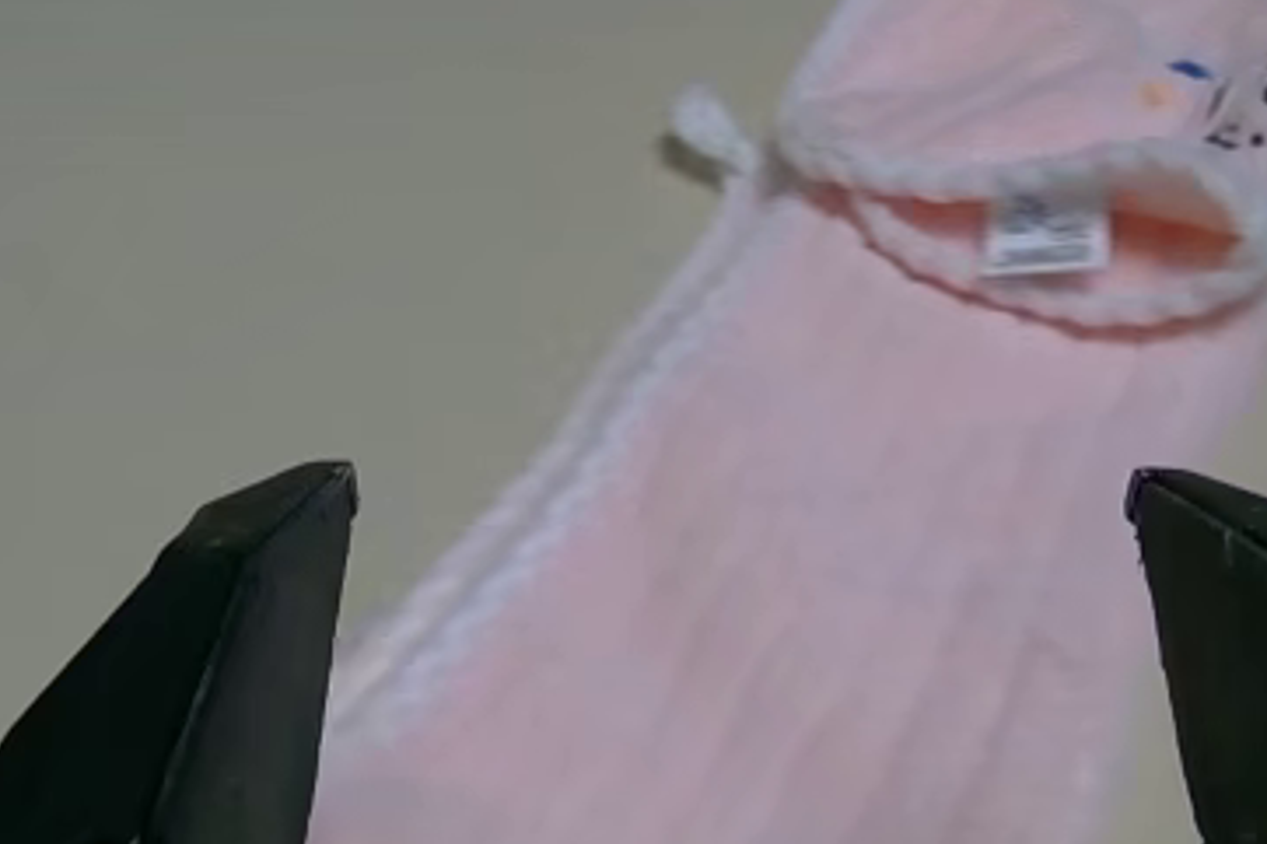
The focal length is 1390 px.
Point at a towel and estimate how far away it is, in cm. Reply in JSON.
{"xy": [733, 740], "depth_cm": 23.6}
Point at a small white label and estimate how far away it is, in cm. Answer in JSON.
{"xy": [1037, 232], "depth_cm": 30.4}
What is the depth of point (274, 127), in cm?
41.1
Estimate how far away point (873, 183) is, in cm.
32.0
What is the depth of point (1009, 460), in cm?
27.4
